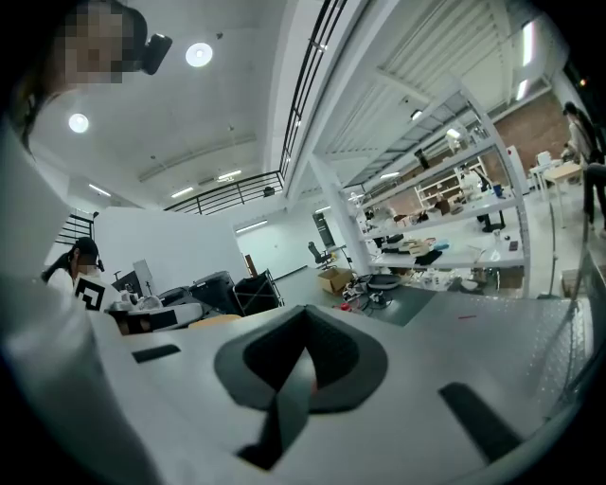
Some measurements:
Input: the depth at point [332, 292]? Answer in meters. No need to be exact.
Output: Roughly 2.19 meters.
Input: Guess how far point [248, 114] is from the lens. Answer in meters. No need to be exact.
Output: The depth is 3.97 meters.
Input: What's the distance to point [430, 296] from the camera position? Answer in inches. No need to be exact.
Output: Roughly 45 inches.
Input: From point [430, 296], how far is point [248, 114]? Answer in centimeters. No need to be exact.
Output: The distance is about 661 centimeters.
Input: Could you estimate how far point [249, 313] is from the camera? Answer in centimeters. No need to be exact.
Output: Its depth is about 174 centimeters.
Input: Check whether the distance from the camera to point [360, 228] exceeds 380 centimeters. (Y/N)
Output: N.
